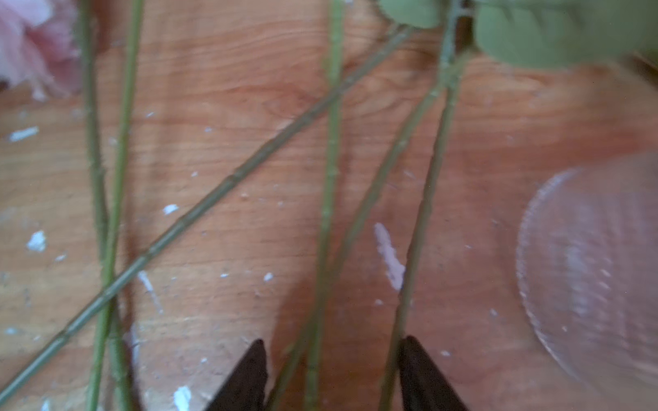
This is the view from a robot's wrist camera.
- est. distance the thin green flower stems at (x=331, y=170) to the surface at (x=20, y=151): 5.1in.
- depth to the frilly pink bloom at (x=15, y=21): 3.7in.
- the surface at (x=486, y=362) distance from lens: 4.3in.
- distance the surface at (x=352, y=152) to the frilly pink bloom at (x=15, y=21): 5.0in.
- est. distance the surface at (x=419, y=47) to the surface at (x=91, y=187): 6.1in.
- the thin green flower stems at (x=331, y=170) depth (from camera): 4.7in.
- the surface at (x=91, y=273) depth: 4.4in.
